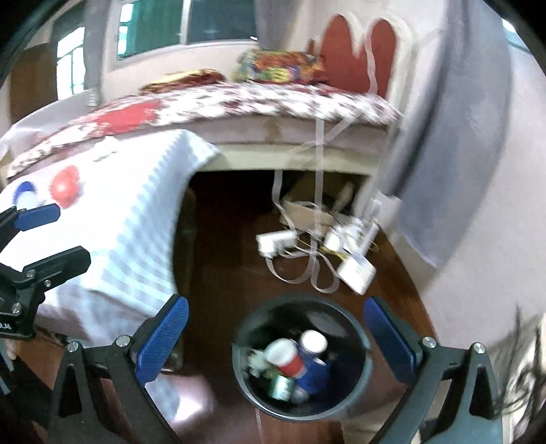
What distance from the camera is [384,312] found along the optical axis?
8.6 centimetres

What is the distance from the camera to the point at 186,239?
67.2 cm

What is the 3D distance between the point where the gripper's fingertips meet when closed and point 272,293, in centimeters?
54.5

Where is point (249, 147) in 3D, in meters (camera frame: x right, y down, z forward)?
(-0.082, -0.282, 0.623)

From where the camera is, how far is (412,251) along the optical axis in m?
0.628

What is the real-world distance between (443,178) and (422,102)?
0.668 ft

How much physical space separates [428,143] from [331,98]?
1.159 ft

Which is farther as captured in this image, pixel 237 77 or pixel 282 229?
pixel 237 77

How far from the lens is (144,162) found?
33.3 cm

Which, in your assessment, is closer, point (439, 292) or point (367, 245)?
point (439, 292)

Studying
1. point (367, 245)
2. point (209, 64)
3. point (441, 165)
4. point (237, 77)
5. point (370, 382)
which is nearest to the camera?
point (441, 165)

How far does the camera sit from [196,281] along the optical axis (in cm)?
65.3

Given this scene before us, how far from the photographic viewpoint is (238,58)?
1.485 meters

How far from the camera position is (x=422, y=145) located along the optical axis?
38.8cm

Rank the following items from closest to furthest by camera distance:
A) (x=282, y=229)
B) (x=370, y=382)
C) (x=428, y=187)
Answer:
(x=428, y=187) < (x=370, y=382) < (x=282, y=229)

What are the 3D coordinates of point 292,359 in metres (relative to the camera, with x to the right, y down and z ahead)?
(0.036, 0.263, 0.391)

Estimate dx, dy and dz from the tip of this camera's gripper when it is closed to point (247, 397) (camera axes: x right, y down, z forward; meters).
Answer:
(-0.043, 0.205, 0.114)

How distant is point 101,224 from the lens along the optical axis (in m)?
0.204

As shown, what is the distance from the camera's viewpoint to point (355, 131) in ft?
2.007

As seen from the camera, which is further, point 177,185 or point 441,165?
point 177,185

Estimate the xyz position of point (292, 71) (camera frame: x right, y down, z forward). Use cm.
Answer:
(10.7, -102.3, 101.0)

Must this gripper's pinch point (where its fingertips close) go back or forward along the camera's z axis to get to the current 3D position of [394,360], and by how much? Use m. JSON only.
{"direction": "back", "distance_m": 0.062}

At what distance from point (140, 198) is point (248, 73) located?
1.284m

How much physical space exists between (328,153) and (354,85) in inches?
18.95

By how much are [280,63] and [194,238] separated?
118.8 centimetres

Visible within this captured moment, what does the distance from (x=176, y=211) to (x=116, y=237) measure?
0.722ft

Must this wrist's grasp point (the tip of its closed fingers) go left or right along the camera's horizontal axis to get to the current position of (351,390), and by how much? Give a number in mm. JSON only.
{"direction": "right", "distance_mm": 125}
